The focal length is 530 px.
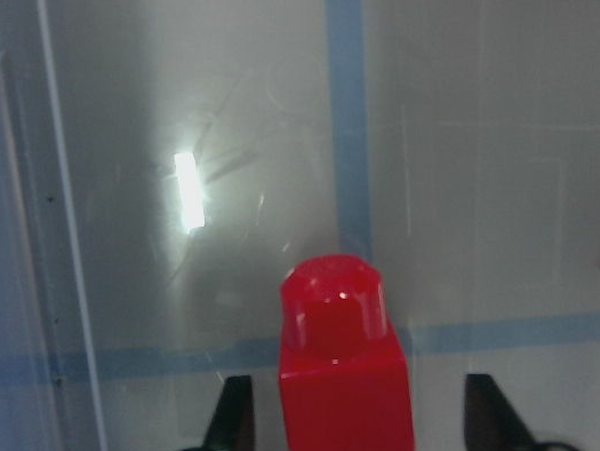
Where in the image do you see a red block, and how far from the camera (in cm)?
(345, 380), 12.6 cm

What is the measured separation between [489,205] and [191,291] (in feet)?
0.303

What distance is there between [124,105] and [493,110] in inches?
4.08

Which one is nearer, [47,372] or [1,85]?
[1,85]

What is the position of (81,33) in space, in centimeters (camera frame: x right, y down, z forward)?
(-5.8, -5.1, 14.2)

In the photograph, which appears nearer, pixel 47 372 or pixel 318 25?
pixel 318 25

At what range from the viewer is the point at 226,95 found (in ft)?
0.480

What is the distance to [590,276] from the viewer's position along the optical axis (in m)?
0.162

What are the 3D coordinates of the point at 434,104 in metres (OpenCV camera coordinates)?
(0.038, -0.034, 0.148)

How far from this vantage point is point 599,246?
15.9 cm

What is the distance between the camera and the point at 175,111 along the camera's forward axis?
147 millimetres

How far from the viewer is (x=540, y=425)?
0.174 meters

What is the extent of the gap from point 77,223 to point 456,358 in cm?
12.2

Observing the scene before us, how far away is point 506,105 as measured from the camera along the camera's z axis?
0.487ft

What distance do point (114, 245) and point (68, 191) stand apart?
0.065 ft

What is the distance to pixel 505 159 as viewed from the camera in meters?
0.152

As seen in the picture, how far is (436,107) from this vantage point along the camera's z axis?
14.8 centimetres
